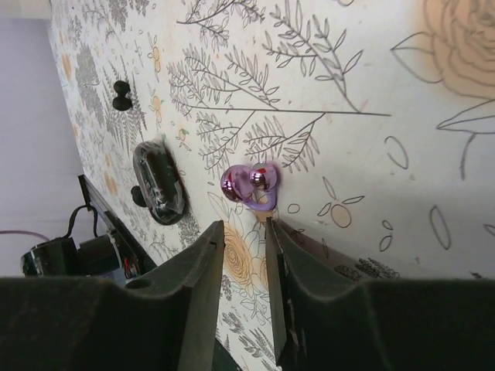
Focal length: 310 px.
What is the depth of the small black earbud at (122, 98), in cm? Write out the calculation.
True size ~ 2.5 cm
Edges: (122, 81), (122, 110)
Size in pixels = 110 - 81 = 29 px
Distance = focal length * true size / size in pixels = 310 * 2.5 / 29 = 26.7 cm
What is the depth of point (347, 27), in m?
0.09
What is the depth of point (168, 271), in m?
0.08
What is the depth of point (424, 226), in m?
0.09
